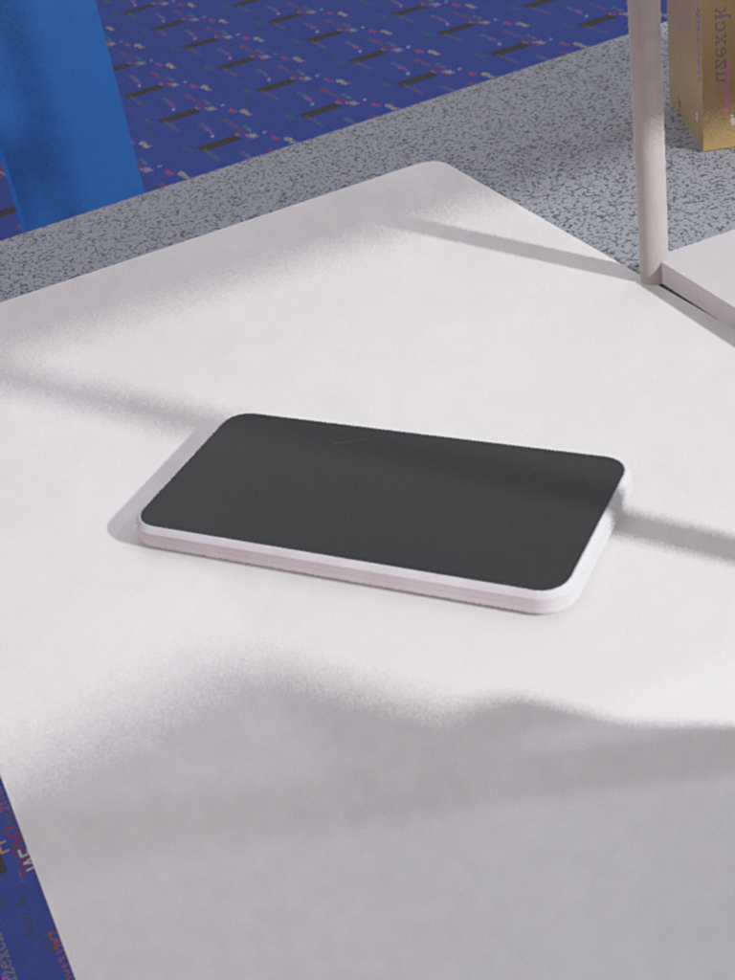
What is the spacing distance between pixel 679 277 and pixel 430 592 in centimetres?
19.2

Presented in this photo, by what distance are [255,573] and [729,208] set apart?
286 mm

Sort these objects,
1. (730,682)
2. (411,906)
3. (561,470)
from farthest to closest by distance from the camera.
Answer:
(561,470) > (730,682) > (411,906)

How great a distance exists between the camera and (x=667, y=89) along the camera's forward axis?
2.327 ft

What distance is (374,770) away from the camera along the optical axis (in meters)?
0.35

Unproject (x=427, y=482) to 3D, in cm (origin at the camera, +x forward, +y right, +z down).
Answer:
(43.5, 1.9, -0.2)

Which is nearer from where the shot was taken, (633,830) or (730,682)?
(633,830)

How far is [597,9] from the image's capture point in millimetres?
2972

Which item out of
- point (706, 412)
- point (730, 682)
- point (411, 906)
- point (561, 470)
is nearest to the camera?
point (411, 906)

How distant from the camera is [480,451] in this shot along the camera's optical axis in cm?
44.5

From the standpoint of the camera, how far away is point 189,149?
2642 millimetres

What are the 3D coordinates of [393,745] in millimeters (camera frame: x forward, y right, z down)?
(355, 7, 65)

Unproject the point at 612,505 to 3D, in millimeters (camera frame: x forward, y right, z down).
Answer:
(412, 72, 5)

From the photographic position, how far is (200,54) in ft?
10.31

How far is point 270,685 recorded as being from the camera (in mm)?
381

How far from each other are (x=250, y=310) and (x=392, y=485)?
162mm

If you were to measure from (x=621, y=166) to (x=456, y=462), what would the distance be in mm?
257

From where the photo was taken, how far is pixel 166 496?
0.45 m

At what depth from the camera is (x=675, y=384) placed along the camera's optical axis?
475 mm

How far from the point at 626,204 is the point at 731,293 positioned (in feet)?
0.38

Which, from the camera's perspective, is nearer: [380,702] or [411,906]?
[411,906]

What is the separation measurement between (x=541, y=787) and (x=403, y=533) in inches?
4.06
